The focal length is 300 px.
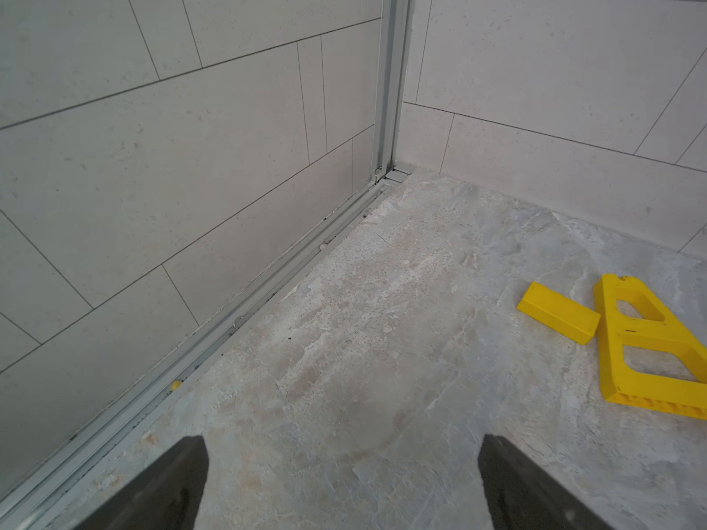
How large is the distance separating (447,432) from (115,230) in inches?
11.26

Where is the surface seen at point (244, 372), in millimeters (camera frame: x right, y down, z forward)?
(-91, 84, 240)

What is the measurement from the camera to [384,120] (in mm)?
480

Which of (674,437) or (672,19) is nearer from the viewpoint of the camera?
(674,437)

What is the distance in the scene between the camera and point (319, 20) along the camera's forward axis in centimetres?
32.0

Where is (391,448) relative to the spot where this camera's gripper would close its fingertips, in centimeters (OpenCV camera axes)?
(2.9, 6.6, 11.0)

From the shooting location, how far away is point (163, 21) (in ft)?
0.67

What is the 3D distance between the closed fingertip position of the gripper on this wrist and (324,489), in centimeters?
12.5

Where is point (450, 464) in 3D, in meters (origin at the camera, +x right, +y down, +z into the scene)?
(0.066, 0.127, 0.197)

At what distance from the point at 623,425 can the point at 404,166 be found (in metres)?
0.41

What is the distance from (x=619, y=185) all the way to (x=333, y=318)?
0.38m

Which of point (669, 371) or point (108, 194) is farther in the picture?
point (669, 371)

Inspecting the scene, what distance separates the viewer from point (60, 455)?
23.4 centimetres

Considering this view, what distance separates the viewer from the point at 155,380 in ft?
0.92

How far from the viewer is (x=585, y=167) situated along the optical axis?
382 millimetres

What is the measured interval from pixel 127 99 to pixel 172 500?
9.18 inches

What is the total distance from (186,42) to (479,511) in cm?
36.0

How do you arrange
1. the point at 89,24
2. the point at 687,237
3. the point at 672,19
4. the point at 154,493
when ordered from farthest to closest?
the point at 687,237, the point at 672,19, the point at 89,24, the point at 154,493

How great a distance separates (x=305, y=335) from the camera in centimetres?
26.4

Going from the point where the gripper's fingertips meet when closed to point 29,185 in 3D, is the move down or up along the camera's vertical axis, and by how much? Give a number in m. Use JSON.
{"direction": "up", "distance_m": 0.100}

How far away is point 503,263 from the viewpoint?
33.0 centimetres

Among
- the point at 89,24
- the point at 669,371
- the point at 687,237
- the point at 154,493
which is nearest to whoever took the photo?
the point at 154,493

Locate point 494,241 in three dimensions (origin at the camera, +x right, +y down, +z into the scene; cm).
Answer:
(16.5, -2.5, 35.5)

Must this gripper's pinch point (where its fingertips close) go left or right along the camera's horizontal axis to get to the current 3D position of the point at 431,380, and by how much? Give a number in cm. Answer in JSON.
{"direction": "right", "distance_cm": 6.5}

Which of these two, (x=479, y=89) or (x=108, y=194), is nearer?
(x=108, y=194)

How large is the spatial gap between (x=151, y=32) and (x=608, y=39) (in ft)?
1.36

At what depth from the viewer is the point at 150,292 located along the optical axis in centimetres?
26.5
